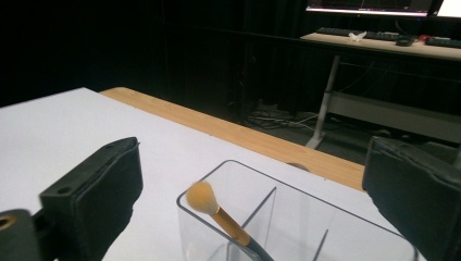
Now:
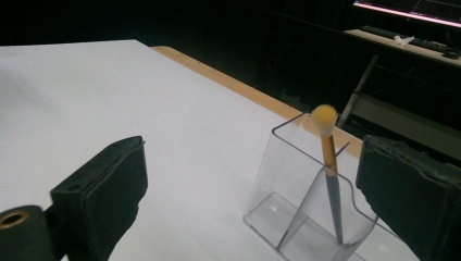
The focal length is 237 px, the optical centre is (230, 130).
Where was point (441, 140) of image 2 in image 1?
[417, 123]
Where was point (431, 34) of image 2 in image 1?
[383, 25]
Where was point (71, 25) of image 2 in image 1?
[25, 79]
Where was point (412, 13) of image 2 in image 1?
[361, 9]
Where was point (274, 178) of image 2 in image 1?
[195, 249]
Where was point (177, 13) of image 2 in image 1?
[138, 47]
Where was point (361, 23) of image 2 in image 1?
[317, 26]
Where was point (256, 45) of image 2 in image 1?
[222, 63]
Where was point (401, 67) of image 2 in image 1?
[364, 60]
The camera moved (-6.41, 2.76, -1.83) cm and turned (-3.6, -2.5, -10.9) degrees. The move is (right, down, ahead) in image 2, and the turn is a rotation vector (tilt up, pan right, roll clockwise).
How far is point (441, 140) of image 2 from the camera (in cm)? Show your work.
Same point in image 1: (417, 123)
Lens distortion: small
Without the rotation = (417, 123) rotated by (3.6, 2.5, 10.9) degrees = (433, 145)
Shift in x = 433 - 441 = -8 px, too small to triangulate
Estimated depth ≈ 136.6 cm
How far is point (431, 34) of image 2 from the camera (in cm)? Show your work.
Same point in image 1: (383, 25)
Lens distortion: small
Without the rotation = (383, 25) rotated by (3.6, 2.5, 10.9) degrees = (422, 37)
Shift in x = 422 - 431 = -9 px, too small to triangulate
Estimated depth ≈ 131.1 cm
